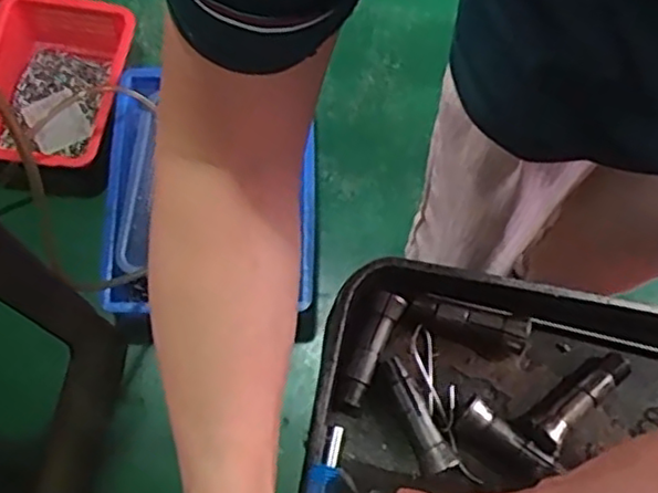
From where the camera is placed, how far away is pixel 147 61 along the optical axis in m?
1.291

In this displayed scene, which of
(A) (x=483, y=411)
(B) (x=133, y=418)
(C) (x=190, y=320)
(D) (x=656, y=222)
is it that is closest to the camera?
(C) (x=190, y=320)

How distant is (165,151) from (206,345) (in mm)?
88

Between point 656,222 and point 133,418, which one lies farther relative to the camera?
point 133,418

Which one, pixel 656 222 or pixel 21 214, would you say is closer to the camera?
pixel 656 222

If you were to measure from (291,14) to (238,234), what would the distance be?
0.105 meters

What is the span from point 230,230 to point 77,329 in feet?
2.153

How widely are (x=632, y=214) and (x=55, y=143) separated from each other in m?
0.904

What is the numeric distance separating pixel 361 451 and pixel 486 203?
25.3 cm

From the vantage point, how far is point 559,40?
1.408ft

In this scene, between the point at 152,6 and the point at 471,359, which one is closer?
the point at 471,359

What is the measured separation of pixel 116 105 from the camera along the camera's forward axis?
116.9 centimetres

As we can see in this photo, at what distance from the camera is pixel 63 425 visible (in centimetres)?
94.2

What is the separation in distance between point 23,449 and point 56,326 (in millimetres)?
177

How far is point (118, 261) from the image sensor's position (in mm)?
1077

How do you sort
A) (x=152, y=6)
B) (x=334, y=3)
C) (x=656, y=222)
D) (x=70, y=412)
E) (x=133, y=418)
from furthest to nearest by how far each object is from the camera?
(x=152, y=6) → (x=133, y=418) → (x=70, y=412) → (x=656, y=222) → (x=334, y=3)

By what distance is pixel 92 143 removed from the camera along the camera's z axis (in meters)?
1.205

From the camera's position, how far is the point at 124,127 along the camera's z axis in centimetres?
115.5

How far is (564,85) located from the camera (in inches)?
17.64

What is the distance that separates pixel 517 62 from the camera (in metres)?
0.469

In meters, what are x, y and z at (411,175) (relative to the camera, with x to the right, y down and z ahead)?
(0.145, -0.125, 1.286)

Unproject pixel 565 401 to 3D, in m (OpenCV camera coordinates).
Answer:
(0.145, 0.095, 0.453)

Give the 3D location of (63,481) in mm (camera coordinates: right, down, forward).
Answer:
(-354, 313, 960)
